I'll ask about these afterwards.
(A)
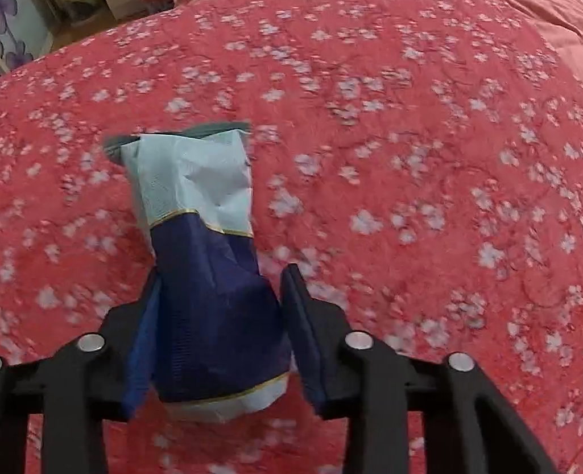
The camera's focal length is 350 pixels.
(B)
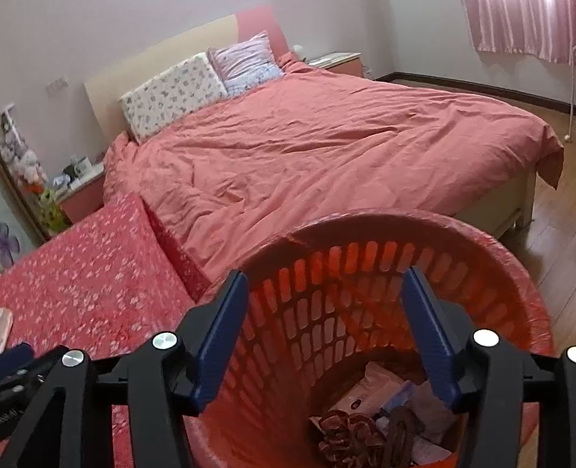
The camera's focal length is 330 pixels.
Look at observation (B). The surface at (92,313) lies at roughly 11.9 inches from the camera.
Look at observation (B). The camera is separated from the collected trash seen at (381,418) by 14.1 inches.
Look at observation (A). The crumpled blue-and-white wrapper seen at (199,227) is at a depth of 3.9 inches.
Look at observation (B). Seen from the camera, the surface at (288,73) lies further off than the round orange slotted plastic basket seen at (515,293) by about 71.7 inches.
